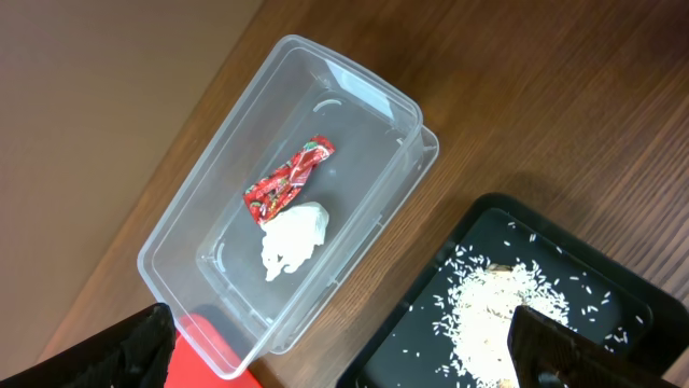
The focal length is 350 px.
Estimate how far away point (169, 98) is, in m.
0.50
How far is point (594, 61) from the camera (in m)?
0.35
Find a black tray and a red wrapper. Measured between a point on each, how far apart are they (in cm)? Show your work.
Black tray: pixel (385, 366), depth ≈ 37.6 cm
Red wrapper: pixel (269, 195), depth ≈ 43.9 cm
Gap in the image plane ≈ 23.0 cm
Depth gap = 43.9 - 37.6 = 6.3 cm
Straight-line distance = √(gap in the image plane² + depth gap²) = √(23.0² + 6.3²) = 23.8 cm
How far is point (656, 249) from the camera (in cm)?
30.6
